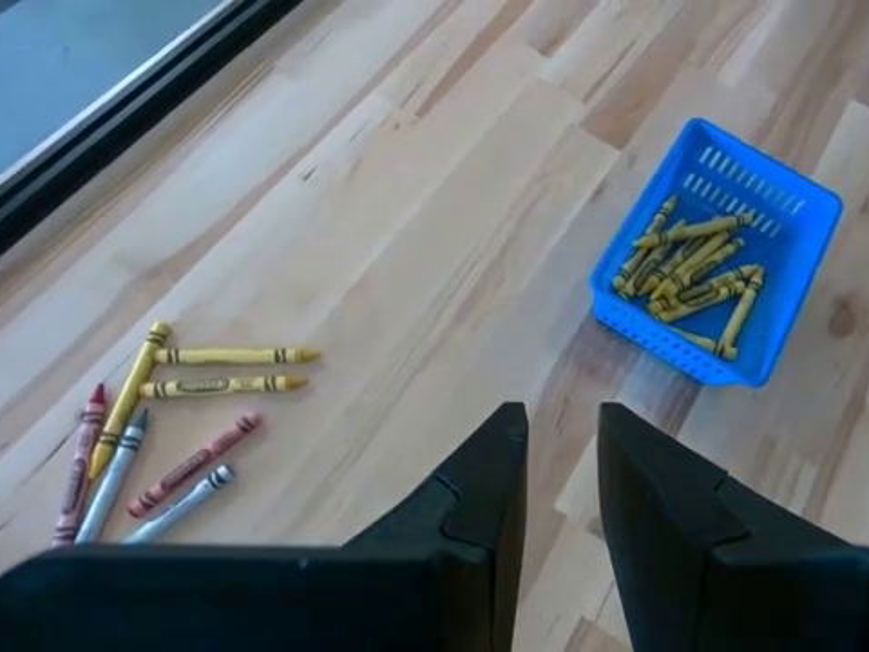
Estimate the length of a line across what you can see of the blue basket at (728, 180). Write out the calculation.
True size: about 15.1 cm
Opposite edges: (662, 357), (776, 161)
Size in the image = sqrt((776 - 662)^2 + (357 - 161)^2) = 227 px
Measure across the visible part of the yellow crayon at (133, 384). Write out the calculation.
True size: about 9.3 cm
Opposite edges: (89, 479), (163, 323)
Size in the image = sqrt((163 - 89)^2 + (479 - 323)^2) = 173 px
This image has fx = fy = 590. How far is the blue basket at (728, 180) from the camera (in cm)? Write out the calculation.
Distance = focal length * true size / size in the image = 590 * 15.1 / 227 = 39.2 cm
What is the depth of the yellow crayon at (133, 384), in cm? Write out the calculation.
Distance = focal length * true size / size in the image = 590 * 9.3 / 173 = 31.7 cm
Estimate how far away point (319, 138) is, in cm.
41.4
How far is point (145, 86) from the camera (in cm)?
39.7
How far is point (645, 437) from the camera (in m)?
0.088
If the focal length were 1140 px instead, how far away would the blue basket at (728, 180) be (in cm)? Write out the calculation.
Distance = focal length * true size / size in the image = 1140 * 15.1 / 227 = 75.8 cm
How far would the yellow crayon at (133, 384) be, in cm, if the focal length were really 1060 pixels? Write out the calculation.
Distance = focal length * true size / size in the image = 1060 * 9.3 / 173 = 57.0 cm
